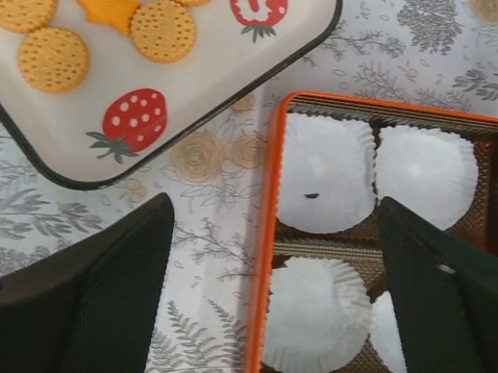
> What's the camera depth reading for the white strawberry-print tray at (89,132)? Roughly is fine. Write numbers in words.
Thirty-three centimetres
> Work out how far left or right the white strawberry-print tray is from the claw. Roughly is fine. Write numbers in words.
Left fourteen centimetres
